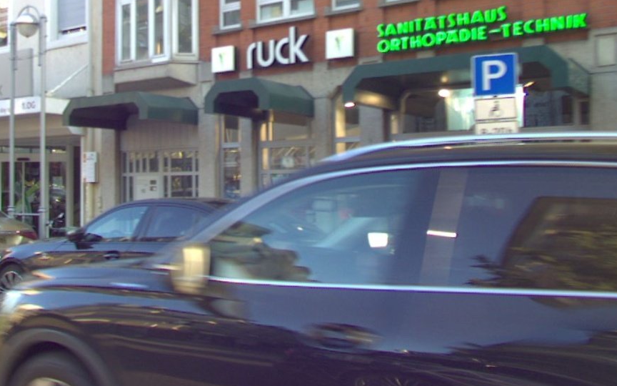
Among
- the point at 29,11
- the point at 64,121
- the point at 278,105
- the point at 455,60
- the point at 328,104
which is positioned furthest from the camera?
the point at 29,11

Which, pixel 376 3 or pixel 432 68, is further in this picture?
pixel 376 3

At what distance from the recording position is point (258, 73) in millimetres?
11504

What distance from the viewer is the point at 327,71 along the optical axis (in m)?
10.8

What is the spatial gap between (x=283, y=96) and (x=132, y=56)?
4.69 meters

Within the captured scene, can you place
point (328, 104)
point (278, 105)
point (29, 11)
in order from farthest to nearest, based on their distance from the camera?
point (29, 11)
point (328, 104)
point (278, 105)

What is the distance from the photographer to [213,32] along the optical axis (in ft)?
38.9

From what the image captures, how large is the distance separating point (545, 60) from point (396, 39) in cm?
263

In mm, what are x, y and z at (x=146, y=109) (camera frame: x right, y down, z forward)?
(-2541, -1277, 10874)

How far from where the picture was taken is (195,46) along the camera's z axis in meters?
14.7

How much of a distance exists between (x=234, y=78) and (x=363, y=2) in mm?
2469

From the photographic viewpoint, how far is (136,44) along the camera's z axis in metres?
12.3

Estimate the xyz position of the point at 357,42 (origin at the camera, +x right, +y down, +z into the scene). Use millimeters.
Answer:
(693, -2142, 10589)

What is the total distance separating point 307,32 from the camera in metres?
11.1

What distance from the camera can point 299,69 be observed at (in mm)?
11124

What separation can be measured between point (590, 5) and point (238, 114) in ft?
16.0

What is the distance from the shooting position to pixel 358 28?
10662 mm

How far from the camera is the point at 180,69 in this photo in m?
11.9

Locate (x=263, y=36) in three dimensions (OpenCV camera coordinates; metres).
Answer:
(-0.75, -2.45, 11.47)

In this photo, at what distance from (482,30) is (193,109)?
4.83m

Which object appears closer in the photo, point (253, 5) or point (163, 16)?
point (253, 5)

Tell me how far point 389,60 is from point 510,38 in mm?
1613

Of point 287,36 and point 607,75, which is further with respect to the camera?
point 287,36
